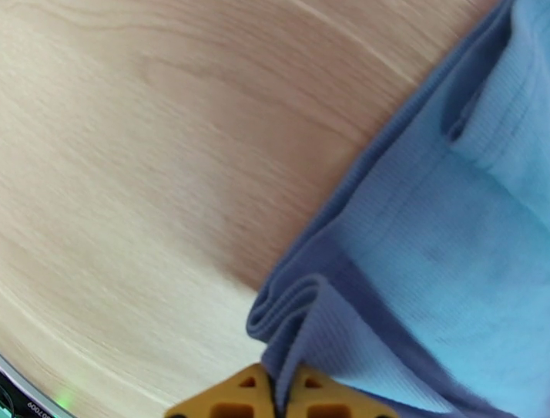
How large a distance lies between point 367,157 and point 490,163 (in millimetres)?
41

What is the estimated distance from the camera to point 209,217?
10.5 centimetres

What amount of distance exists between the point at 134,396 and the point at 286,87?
0.167m

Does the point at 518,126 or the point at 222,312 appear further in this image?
the point at 222,312

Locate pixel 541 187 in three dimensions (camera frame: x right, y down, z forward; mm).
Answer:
(96, -9, 84)

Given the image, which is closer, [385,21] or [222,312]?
[385,21]

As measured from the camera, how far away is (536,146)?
0.077m

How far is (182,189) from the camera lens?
0.102 metres

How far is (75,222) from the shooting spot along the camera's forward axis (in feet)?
0.359

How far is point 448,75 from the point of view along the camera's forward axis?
3.28 inches

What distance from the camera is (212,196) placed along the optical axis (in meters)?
0.102

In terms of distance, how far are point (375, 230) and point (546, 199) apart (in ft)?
0.234

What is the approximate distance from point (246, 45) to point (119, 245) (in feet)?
0.273

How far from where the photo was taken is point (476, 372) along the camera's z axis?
0.122m

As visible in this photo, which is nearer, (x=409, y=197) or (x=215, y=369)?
(x=409, y=197)

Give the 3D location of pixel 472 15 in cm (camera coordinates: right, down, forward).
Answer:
(6.6, -6.6, 7.7)

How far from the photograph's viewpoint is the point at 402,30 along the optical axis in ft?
0.269

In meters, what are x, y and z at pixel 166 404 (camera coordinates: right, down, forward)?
(-0.057, 0.102, 0.139)

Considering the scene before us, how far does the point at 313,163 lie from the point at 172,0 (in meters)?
0.071

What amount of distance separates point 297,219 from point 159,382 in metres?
0.108

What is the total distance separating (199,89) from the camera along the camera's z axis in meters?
0.092
